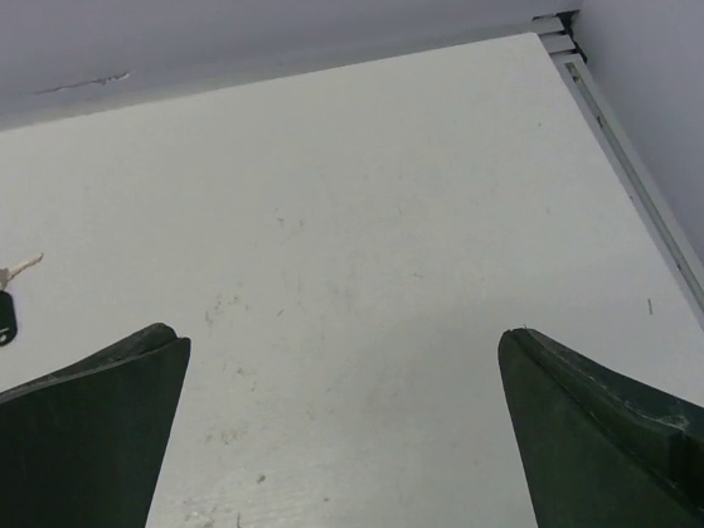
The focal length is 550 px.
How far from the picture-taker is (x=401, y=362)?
377mm

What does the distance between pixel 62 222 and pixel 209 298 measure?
0.16 m

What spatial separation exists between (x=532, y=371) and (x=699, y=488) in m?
0.06

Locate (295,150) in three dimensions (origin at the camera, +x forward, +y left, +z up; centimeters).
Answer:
(48.3, 5.0, 10.0)

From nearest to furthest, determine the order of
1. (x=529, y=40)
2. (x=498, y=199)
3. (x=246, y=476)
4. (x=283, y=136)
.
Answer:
(x=246, y=476)
(x=498, y=199)
(x=283, y=136)
(x=529, y=40)

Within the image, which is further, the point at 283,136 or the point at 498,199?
the point at 283,136

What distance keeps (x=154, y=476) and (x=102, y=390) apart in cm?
3.8

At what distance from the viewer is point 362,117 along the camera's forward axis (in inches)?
19.57

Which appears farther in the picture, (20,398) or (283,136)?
(283,136)

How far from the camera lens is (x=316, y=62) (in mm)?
540

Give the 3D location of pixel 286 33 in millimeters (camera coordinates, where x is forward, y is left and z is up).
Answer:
(528, 63, 223)

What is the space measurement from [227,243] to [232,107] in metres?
0.15

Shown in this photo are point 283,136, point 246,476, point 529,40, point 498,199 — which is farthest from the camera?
point 529,40

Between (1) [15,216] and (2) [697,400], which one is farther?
(1) [15,216]

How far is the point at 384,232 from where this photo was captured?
43.2 centimetres

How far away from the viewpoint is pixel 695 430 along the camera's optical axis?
2.84 inches

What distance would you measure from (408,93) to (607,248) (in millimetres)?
225

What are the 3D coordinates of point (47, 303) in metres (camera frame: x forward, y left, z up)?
(0.420, 0.236, -0.030)

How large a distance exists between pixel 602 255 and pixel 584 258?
0.01 metres

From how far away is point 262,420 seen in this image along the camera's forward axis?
36.3cm

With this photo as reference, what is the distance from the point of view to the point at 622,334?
1.228 feet

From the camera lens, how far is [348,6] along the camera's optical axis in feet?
1.69

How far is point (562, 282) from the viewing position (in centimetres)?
39.9
